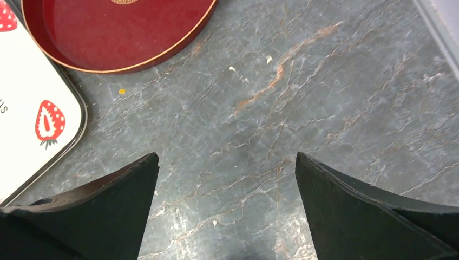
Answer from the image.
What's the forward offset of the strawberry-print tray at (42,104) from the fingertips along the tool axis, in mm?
Roughly 152mm
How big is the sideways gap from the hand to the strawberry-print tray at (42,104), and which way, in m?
Left: 0.259m
